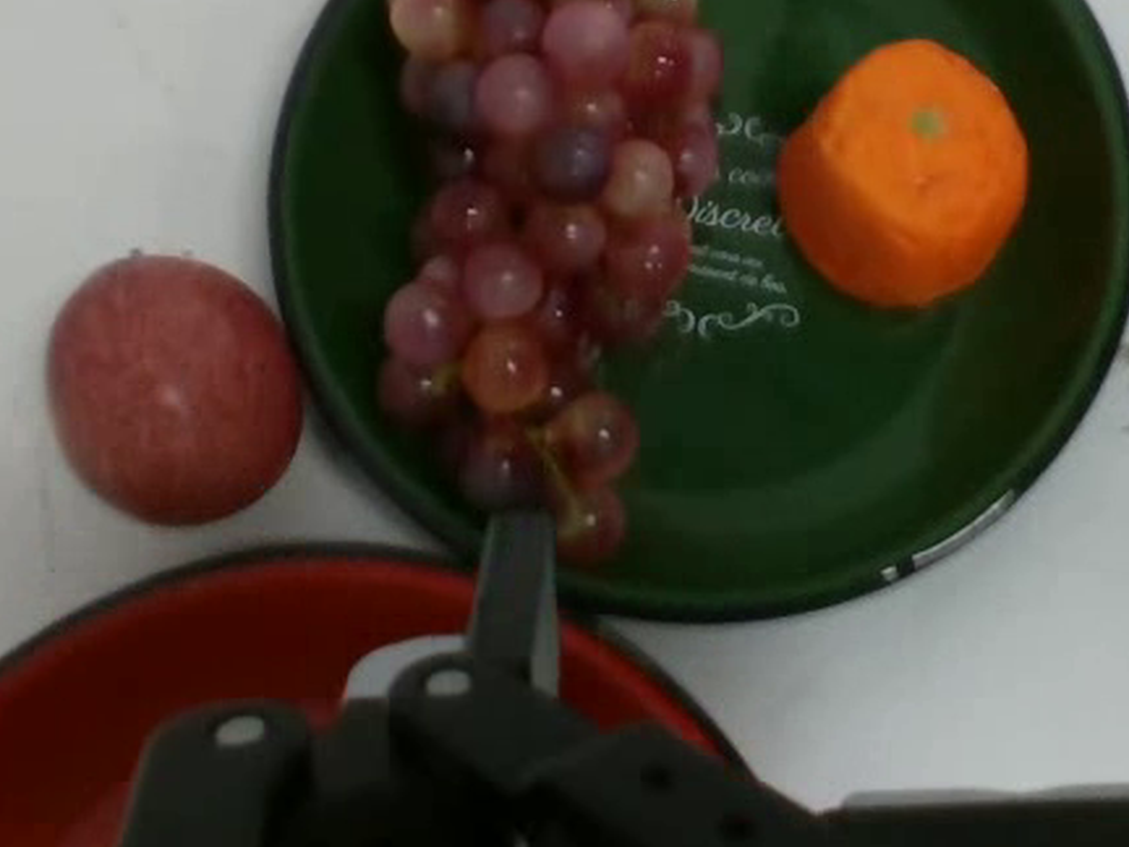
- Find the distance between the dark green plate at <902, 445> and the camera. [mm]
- 412 mm
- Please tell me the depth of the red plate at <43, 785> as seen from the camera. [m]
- 0.384 m
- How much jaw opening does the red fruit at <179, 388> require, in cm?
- 5.8 cm
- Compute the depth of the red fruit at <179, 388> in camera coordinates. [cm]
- 36.9 cm
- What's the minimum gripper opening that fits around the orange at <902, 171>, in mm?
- 60 mm
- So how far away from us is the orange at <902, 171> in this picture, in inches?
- 15.1 in
